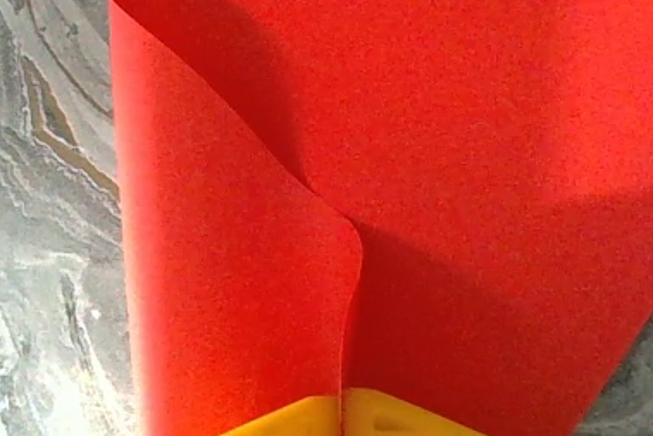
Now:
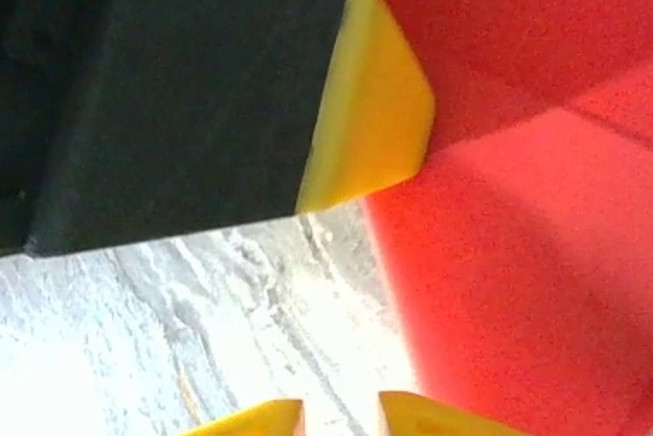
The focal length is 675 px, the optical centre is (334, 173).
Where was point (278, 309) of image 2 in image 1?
[10, 403]
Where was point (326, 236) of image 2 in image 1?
[92, 314]
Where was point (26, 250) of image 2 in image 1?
moved
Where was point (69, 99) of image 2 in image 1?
moved
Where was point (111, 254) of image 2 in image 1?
out of view
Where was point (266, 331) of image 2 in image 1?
out of view
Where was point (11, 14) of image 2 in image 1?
out of view
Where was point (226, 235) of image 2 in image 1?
out of view
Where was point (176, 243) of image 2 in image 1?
out of view
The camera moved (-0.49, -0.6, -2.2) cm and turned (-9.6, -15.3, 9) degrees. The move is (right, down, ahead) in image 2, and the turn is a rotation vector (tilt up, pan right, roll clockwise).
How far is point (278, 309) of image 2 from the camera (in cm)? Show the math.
Same point in image 1: (10, 403)
Lens distortion: small
With the camera's turn undone = (10, 403) rotated by (9.6, 15.3, -9) degrees = (245, 298)
Shift in x = 245 - 278 = -33 px
Pixels from centre = 245 - 334 = -89 px
Depth = (focal length * move right - pixels from centre * move ahead) / shift = (675 * (-0.49) - (-89) * (-2.2)) / (-33) = (-330.75 - 195.8) / (-33) = -526.55 / (-33) = 16.0 cm
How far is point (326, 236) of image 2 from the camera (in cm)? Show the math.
Same point in image 1: (92, 314)
Lens distortion: small
With the camera's turn undone = (92, 314) rotated by (9.6, 15.3, -9) degrees = (299, 214)
Shift in x = 299 - 326 = -27 px
Pixels from centre = 299 - 334 = -35 px
Depth = (focal length * move right - pixels from centre * move ahead) / shift = (675 * (-0.49) - (-35) * (-2.2)) / (-27) = (-330.75 - 77) / (-27) = -407.75 / (-27) = 15.1 cm
